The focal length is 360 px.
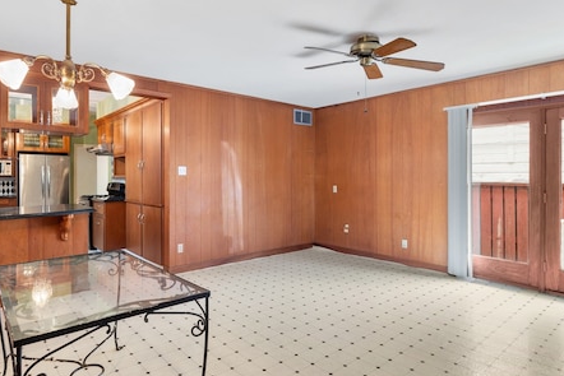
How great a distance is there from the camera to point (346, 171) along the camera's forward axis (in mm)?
6072

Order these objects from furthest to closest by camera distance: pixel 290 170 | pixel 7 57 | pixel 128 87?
pixel 290 170 > pixel 7 57 > pixel 128 87

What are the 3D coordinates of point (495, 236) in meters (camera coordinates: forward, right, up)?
(4.75, 2.54, -0.57)

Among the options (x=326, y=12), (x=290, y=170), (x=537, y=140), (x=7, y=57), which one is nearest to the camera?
(x=326, y=12)

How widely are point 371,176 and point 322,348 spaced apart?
3.37 meters

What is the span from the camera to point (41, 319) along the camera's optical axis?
1500 mm

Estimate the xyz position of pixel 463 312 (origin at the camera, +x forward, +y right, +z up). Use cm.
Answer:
(371, 169, -117)

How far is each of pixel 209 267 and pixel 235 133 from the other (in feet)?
6.48

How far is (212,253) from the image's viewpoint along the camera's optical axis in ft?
16.8

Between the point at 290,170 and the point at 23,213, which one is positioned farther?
the point at 290,170

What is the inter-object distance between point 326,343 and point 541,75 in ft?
11.9

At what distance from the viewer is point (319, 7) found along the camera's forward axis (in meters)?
2.61

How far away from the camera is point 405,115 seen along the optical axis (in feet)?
17.4

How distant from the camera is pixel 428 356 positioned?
283 centimetres

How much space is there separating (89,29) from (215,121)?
2383 mm

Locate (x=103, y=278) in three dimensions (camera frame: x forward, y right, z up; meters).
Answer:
(2.17, -1.12, -0.56)

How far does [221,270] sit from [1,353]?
2.73 m

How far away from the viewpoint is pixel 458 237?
4.83 m

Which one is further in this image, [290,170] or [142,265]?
[290,170]

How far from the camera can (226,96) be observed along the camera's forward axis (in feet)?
17.0

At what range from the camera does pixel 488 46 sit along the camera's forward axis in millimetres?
3576

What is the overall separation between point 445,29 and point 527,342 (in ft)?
8.46

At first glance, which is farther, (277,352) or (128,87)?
(277,352)
